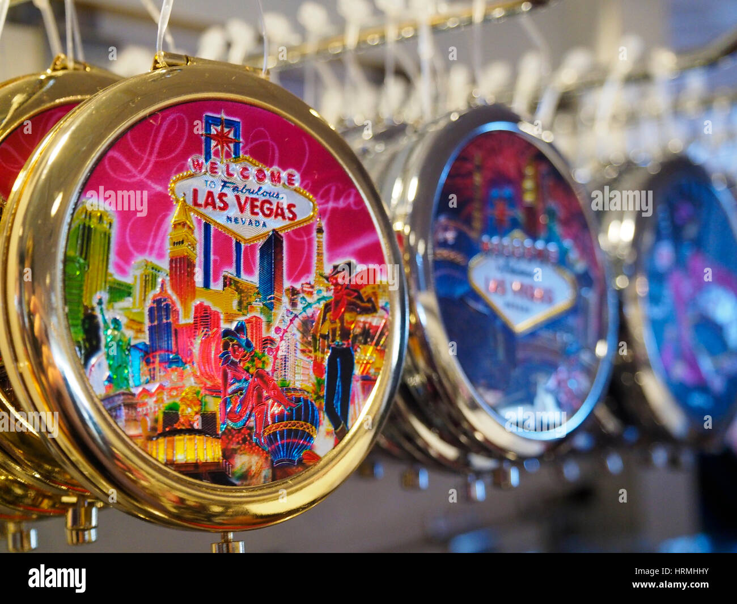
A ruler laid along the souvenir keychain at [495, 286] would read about 7.2cm.
